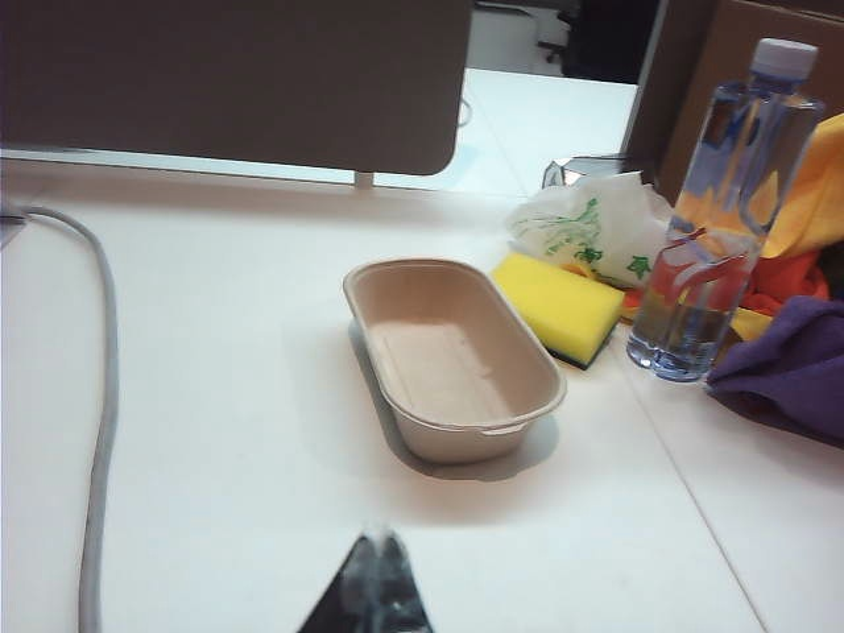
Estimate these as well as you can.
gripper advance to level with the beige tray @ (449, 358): 298 millimeters
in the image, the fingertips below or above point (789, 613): above
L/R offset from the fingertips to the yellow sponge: 102 millimeters to the right
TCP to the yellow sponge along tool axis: 332 millimeters
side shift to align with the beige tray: 17 millimeters to the right
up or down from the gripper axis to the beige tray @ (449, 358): down
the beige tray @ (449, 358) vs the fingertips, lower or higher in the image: higher
